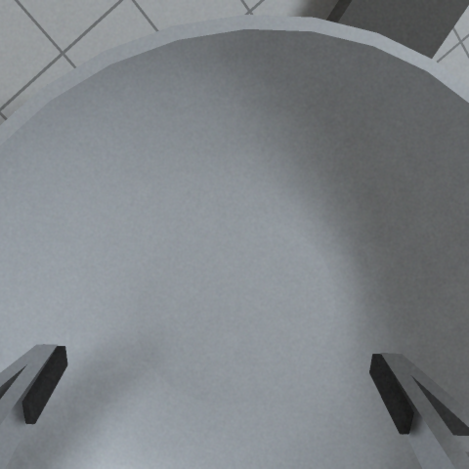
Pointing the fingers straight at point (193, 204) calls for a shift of one centimetre to the left and two centimetres up.
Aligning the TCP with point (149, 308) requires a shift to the left.
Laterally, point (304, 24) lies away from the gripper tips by two centimetres to the right.
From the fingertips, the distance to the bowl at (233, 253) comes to six centimetres.
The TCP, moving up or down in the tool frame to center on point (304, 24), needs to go seven centimetres up.
